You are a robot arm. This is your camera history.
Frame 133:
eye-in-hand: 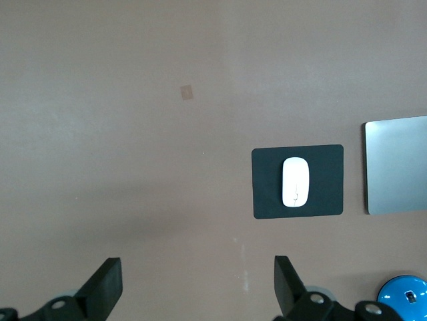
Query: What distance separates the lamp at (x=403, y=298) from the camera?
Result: 0.597 m.
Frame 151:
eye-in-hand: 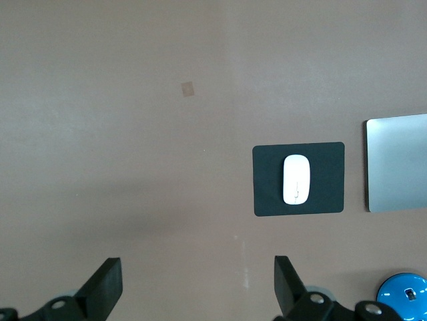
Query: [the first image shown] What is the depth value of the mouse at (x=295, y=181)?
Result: 0.570 m.
